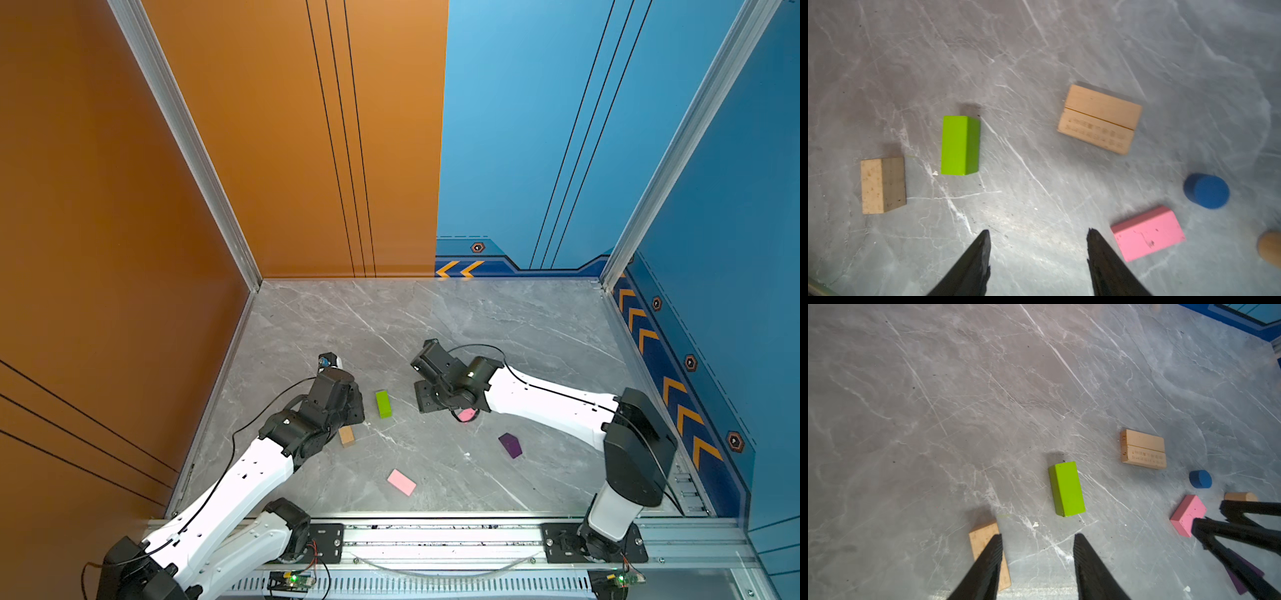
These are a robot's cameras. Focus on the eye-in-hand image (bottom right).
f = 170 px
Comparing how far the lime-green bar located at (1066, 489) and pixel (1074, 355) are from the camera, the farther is pixel (1074, 355).
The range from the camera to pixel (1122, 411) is 296 mm.
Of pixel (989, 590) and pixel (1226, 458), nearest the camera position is pixel (989, 590).
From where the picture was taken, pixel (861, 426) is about 194 mm away.
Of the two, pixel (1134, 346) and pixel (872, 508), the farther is pixel (1134, 346).
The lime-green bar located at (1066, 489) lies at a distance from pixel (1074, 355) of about 227 mm.
